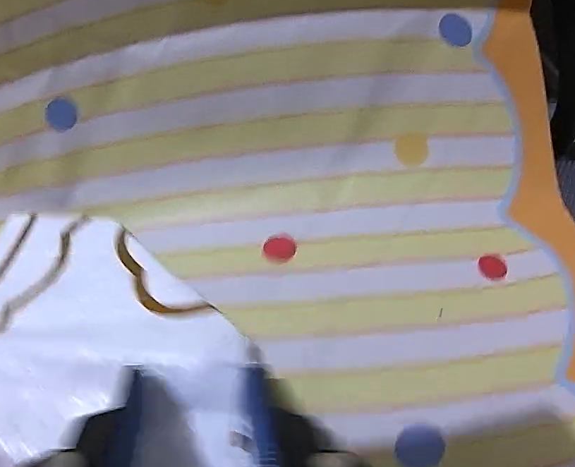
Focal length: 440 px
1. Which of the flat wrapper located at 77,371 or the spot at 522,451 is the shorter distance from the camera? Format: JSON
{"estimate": "spot at 522,451"}
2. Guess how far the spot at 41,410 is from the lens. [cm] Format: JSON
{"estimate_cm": 12.5}
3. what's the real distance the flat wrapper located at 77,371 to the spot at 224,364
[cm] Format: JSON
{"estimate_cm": 5.4}
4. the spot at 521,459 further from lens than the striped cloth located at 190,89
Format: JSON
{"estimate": false}
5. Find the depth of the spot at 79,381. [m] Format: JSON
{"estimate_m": 0.135}
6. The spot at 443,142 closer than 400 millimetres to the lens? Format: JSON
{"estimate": true}
